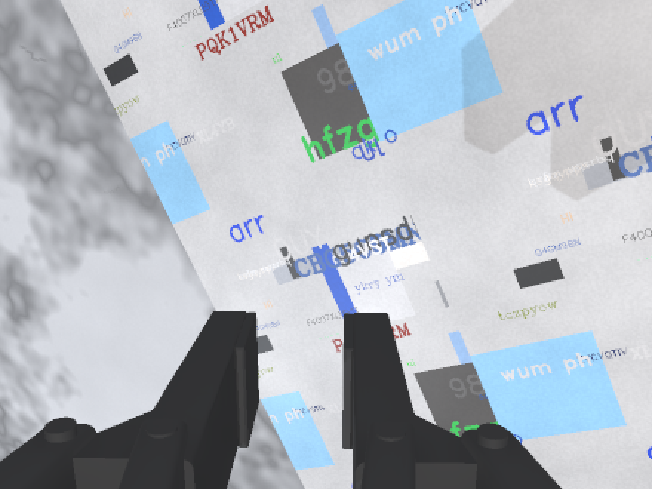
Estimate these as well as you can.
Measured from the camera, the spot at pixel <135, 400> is 10.7 in away.
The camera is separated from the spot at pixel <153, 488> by 3.5 in.
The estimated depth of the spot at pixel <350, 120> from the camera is 7.6 in.
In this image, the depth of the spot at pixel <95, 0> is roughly 8.4 in.
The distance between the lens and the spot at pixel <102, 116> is 9.0 in.
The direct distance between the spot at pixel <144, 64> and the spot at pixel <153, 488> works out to 6.1 in.
